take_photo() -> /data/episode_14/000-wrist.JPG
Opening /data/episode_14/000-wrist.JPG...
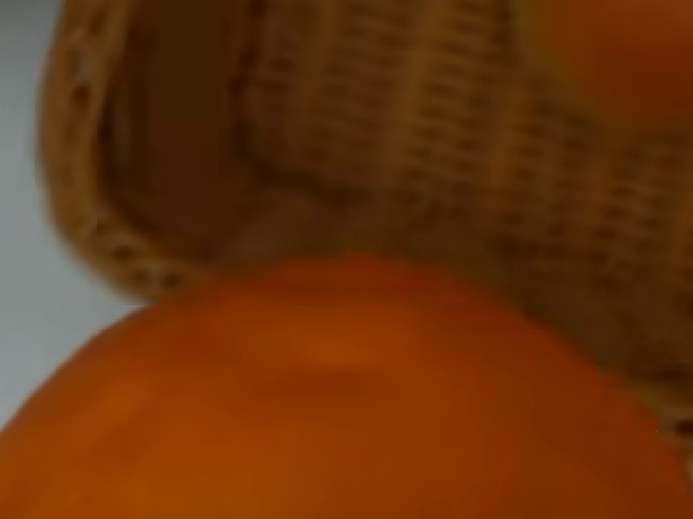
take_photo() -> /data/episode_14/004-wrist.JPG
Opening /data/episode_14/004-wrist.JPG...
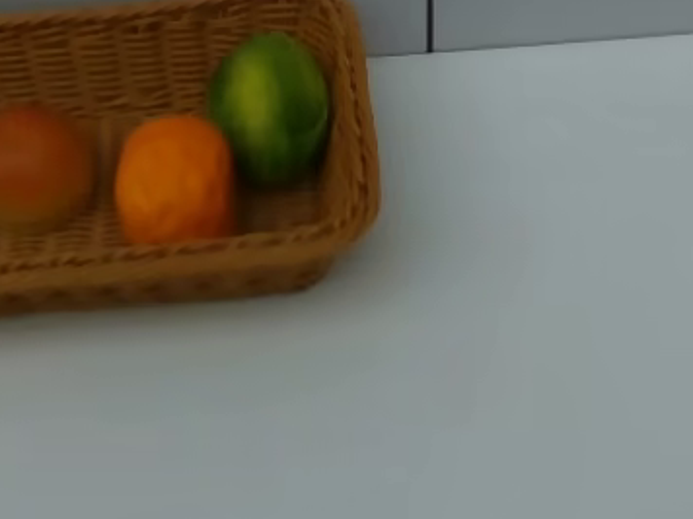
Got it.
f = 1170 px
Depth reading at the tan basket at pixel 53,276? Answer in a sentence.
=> From the look of it, the tan basket at pixel 53,276 is 521 millimetres from the camera.
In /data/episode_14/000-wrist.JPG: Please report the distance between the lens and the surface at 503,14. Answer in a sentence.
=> The depth of the surface at 503,14 is 286 millimetres.
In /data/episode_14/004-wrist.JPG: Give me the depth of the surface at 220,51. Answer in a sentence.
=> The surface at 220,51 is at a depth of 655 millimetres.
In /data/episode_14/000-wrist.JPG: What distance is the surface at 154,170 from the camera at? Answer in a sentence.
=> Relative to the camera, the surface at 154,170 sits at a depth of 248 millimetres.
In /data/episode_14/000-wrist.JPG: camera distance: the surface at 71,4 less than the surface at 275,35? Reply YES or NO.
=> YES.
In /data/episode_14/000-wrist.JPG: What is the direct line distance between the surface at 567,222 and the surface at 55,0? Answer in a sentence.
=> The segment joining the surface at 567,222 and the surface at 55,0 has a length of 139 millimetres.
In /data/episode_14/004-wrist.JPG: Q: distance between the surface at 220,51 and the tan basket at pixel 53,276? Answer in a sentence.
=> In the real scene, the surface at 220,51 and the tan basket at pixel 53,276 are separated by 193 millimetres, point to point.
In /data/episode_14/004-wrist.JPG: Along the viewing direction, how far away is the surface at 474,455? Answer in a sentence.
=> The camera is separated from the surface at 474,455 by 524 millimetres.
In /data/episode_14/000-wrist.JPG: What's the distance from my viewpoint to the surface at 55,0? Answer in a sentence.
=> The camera is separated from the surface at 55,0 by 296 millimetres.
